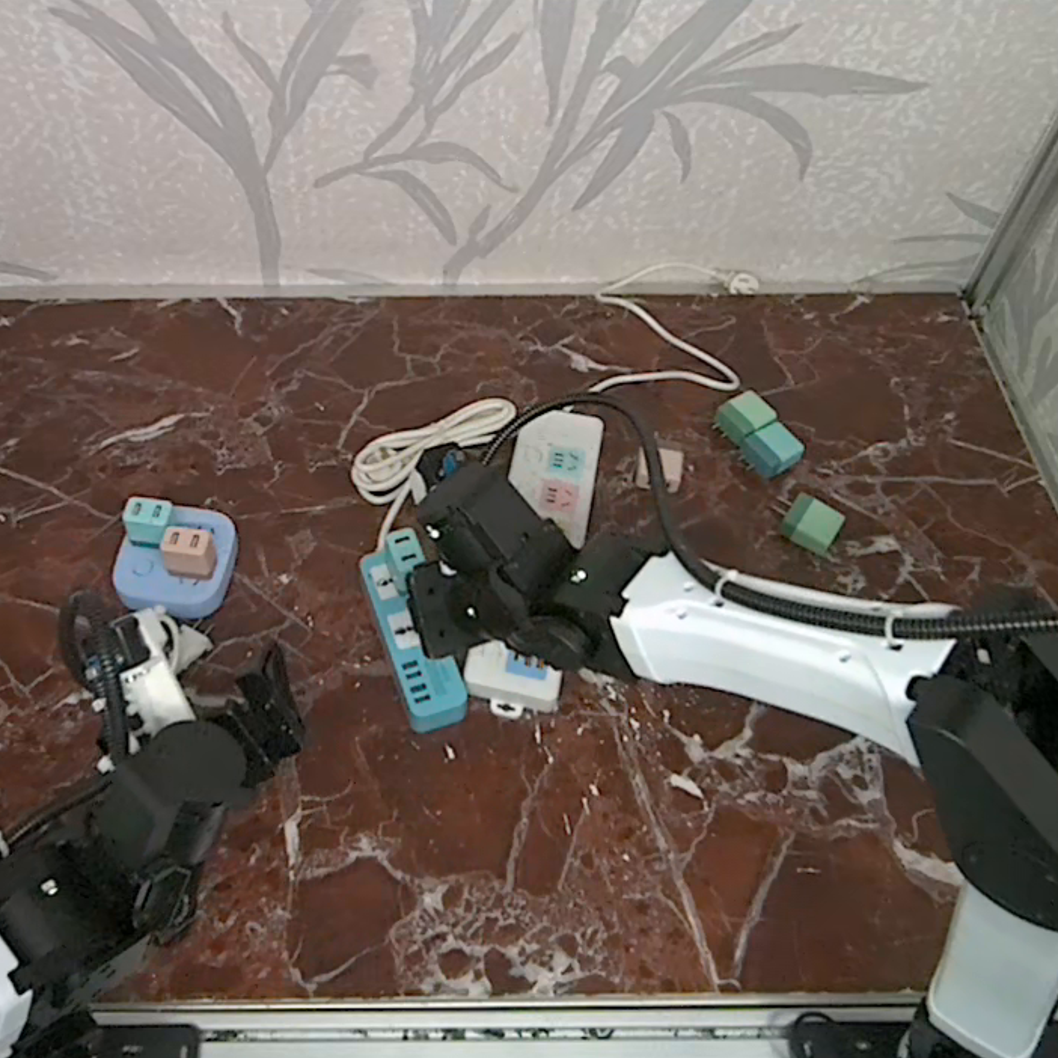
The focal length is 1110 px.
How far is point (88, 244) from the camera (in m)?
1.239
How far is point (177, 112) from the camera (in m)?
1.108
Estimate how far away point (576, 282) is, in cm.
128.7
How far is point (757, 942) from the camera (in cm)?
82.2
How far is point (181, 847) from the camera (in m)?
0.627
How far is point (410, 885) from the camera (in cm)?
84.6
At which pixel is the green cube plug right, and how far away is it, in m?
(811, 523), 1.034 m
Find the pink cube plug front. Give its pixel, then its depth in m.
(189, 553), 0.951 m
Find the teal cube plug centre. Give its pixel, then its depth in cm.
(146, 520), 97.2 cm
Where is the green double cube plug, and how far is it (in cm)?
(761, 437), 109.0 cm
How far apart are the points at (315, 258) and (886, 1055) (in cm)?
89.6
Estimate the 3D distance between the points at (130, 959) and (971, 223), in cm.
110.9
